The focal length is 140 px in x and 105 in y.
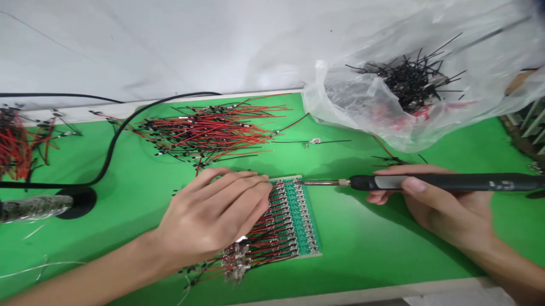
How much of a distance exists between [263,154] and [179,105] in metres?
0.170

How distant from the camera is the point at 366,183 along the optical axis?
0.144 meters

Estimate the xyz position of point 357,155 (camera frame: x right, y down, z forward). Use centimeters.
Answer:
(12.7, 0.4, 20.3)

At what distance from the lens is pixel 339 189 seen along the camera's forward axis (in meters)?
0.192

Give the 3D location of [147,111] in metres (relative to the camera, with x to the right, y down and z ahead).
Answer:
(-0.197, -0.088, 0.215)

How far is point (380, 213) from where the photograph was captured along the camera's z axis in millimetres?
185

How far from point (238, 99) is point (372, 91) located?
18.0 cm

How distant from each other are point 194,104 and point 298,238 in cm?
29.3

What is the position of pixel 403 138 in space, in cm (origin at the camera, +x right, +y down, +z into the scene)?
(14.8, -2.2, 15.3)

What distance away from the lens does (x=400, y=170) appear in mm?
142

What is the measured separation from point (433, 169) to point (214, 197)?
0.707 ft

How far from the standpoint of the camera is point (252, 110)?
0.211m

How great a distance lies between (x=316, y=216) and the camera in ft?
0.604

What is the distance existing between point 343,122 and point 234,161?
153mm

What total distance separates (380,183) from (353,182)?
2.4 cm

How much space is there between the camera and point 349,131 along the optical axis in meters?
0.212

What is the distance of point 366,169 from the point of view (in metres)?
0.199

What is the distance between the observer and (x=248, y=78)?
222 millimetres
